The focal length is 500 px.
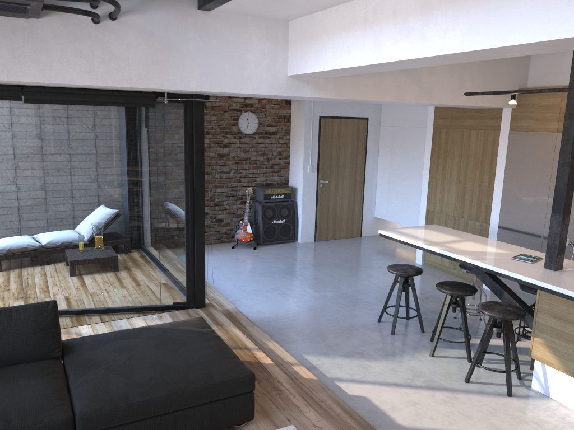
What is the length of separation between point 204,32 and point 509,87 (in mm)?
3624

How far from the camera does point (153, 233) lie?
185 inches

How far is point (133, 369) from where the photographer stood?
9.61ft

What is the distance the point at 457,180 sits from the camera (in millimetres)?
6634

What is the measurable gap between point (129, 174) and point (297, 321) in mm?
2219

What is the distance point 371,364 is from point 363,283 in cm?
223

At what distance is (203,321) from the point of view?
372cm

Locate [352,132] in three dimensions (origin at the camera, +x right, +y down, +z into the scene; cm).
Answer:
(112, -154, 851)

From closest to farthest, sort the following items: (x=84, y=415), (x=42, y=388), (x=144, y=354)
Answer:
(x=84, y=415), (x=42, y=388), (x=144, y=354)

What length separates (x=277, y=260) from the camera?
24.2 feet

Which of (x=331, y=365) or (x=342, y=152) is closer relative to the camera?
(x=331, y=365)

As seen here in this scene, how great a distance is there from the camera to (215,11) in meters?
3.92

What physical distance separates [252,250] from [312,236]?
120cm

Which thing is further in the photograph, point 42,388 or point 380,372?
point 380,372

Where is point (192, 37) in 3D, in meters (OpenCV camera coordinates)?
(-0.74, -1.44, 3.88)

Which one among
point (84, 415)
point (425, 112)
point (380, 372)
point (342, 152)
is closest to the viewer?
point (84, 415)

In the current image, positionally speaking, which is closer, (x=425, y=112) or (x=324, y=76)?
(x=324, y=76)

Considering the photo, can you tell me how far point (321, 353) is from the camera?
4.45 m

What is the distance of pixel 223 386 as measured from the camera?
2889 mm

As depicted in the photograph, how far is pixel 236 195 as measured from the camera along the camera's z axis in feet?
27.0

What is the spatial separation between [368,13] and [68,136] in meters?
2.77

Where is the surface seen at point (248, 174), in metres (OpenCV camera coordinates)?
(-0.65, -0.79, 8.25)

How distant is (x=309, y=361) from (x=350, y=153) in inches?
196
